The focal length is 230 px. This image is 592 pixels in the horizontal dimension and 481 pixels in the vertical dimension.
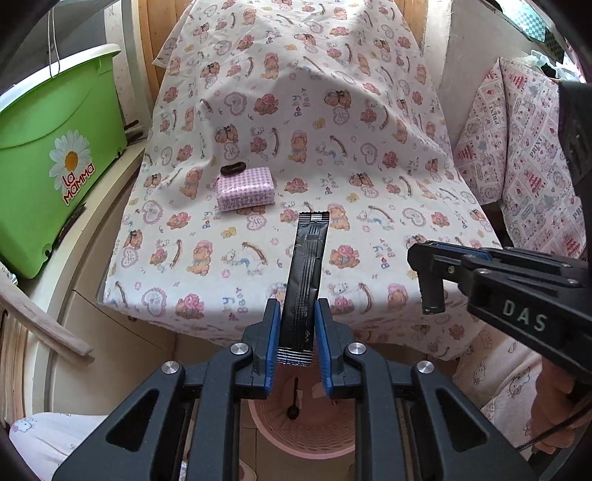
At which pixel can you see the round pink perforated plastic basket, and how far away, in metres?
(303,440), 0.317 metres

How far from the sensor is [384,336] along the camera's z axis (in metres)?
0.409

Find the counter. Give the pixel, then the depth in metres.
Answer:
[333,122], 0.287 metres

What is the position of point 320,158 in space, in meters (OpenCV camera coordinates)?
(0.038, -0.130, 0.314)

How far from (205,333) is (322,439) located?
32.2 cm

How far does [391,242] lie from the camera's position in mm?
252

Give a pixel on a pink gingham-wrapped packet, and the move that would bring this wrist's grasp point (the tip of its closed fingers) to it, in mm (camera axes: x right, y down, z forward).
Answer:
[245,188], offset (-60, -108, 140)

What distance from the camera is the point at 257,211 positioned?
28.5 centimetres

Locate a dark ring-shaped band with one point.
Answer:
(232,168)

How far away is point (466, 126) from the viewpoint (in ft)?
1.309

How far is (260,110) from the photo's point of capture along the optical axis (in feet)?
0.878

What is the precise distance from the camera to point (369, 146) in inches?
12.39

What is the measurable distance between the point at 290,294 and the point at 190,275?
0.470 feet

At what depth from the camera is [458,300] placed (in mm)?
244

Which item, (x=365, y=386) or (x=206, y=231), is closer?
(x=365, y=386)

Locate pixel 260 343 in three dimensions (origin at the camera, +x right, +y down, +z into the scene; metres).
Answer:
(-0.014, 0.038, 0.084)

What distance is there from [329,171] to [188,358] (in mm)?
595

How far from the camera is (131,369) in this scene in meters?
0.336

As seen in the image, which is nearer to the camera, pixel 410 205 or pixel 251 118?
pixel 251 118

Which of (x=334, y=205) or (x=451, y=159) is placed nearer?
(x=334, y=205)

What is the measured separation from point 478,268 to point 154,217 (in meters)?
0.332
